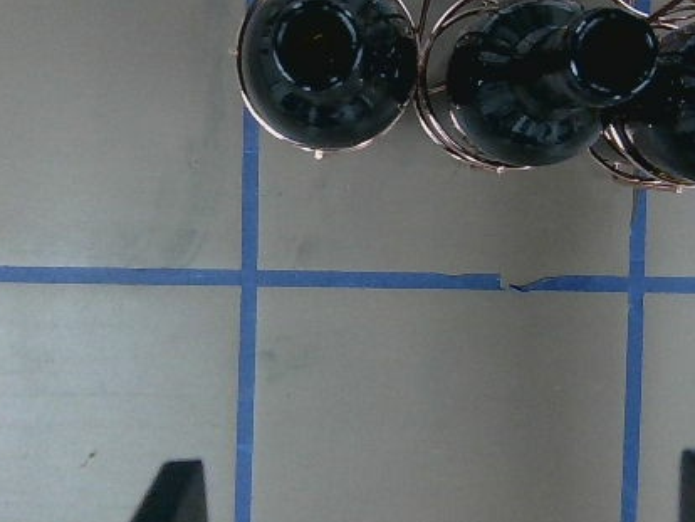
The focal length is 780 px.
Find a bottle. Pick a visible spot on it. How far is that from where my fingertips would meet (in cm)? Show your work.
Where the fingertips would meet: at (438, 471), depth ≈ 16.0 cm
Bottle: at (344, 20), depth ≈ 22.5 cm
Ahead = object depth − fingertip depth = 22.5 − 16.0 = 6.5 cm
Right of the fingertips ≈ -2.3 cm
Down from the fingertips ≈ -10.6 cm
Distance = √(ahead² + right² + down²) = √(6.5² + (-2.3)² + (-10.6)²) = 12.6 cm
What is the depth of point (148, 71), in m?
0.470
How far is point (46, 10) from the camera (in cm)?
46.8
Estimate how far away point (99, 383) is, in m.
0.473
